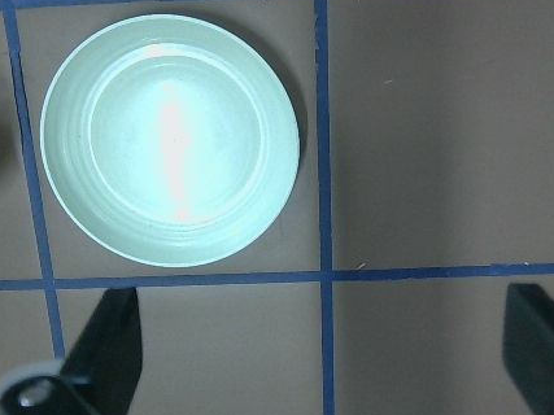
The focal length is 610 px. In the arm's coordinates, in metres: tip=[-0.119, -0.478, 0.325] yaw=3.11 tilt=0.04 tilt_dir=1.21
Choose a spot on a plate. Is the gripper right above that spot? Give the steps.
Plate: pixel (170, 132)
Where the gripper would land: (306, 101)
Gap right in the image: about -0.106 m
Gap up in the image: about -0.021 m
Image right, in the arm's axes = (cos(yaw), sin(yaw)) = (cos(3.11), sin(3.11)) = (-1.000, 0.032)
Image up, in the arm's axes = (-sin(yaw), cos(yaw)) = (-0.032, -1.000)
Move = gap right * image right + gap up * image up = -0.106 * (-1.000, 0.032) + (-0.021) * (-0.032, -1.000) = (0.107, 0.018) m
Goal = tip + move = (-0.119, -0.478) + (0.107, 0.018) = (-0.012, -0.460) m
Distance to move = sqrt(0.107^2 + 0.018^2) = 0.109 m
Lined up (within 0.02 m)? 0.109 >= 0.02, so no
